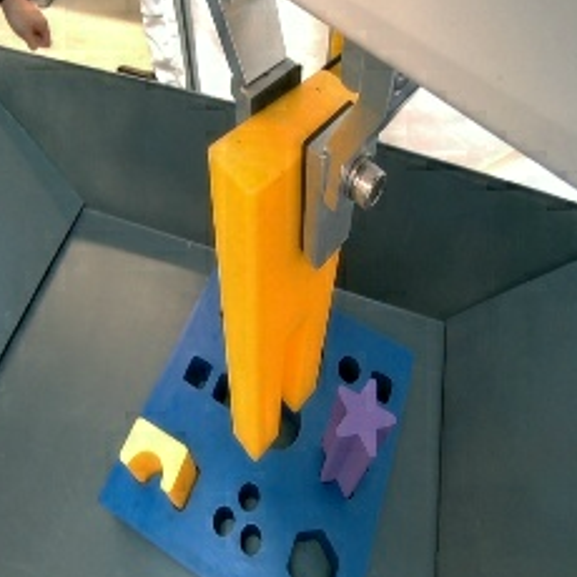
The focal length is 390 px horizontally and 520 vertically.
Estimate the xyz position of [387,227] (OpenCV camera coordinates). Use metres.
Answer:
(0.110, -0.051, 0.440)

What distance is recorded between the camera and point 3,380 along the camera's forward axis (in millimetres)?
427

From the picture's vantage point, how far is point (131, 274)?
0.492 m

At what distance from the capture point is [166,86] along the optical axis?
42.0cm

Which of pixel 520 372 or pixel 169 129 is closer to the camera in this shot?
pixel 520 372

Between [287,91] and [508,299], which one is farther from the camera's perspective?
[508,299]

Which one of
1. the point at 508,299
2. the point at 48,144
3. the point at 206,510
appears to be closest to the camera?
the point at 206,510

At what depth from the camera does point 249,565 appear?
0.322 meters

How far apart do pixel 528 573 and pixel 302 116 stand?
0.341 metres

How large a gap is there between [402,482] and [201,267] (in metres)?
0.302

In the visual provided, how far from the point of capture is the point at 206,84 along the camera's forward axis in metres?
0.502

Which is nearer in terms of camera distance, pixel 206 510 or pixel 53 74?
pixel 206 510

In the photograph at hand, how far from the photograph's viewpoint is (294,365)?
21.2 centimetres

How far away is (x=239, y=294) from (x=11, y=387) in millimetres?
409

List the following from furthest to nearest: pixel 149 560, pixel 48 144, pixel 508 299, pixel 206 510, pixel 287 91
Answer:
pixel 48 144 → pixel 508 299 → pixel 149 560 → pixel 206 510 → pixel 287 91

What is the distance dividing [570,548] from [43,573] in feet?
1.477

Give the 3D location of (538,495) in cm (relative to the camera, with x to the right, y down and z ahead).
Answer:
(21.1, 13.2, 33.3)

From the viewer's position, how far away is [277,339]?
17.6 centimetres

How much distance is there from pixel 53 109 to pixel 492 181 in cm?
50.0

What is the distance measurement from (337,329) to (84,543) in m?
0.294

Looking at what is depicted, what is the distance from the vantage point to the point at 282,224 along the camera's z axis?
133mm

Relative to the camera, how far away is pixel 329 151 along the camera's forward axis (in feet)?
0.380

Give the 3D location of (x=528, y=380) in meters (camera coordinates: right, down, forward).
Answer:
(0.230, 0.066, 0.379)
